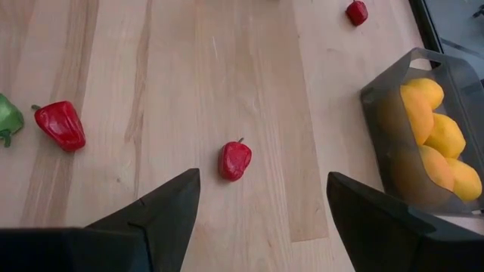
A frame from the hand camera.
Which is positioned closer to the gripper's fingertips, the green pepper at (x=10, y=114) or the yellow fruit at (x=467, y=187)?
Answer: the green pepper
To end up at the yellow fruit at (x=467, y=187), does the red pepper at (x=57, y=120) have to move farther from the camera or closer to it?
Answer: farther
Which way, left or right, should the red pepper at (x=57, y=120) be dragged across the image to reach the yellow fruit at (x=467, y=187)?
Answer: right
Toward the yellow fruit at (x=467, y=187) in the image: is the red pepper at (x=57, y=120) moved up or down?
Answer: down
